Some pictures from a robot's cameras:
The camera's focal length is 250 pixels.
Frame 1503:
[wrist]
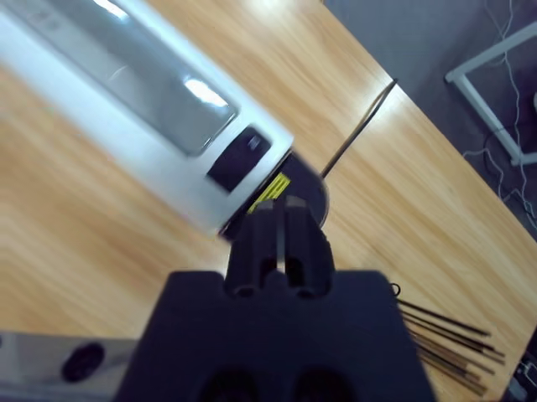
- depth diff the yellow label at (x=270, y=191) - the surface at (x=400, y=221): -9 inches
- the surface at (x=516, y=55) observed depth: 63 inches
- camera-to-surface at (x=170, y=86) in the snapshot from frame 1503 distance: 6 inches
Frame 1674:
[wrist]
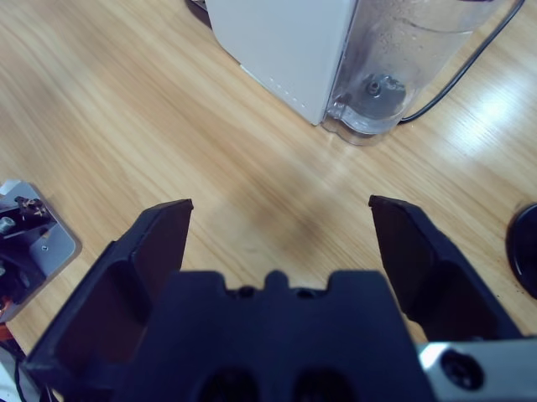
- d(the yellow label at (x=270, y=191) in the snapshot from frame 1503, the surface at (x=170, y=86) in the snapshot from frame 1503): 4 inches
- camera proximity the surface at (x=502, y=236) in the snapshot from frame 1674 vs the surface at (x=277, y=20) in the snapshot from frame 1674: the surface at (x=277, y=20) in the snapshot from frame 1674
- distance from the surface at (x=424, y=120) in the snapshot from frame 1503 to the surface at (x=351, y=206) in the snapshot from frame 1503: 9 inches
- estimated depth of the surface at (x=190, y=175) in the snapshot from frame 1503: 6 inches
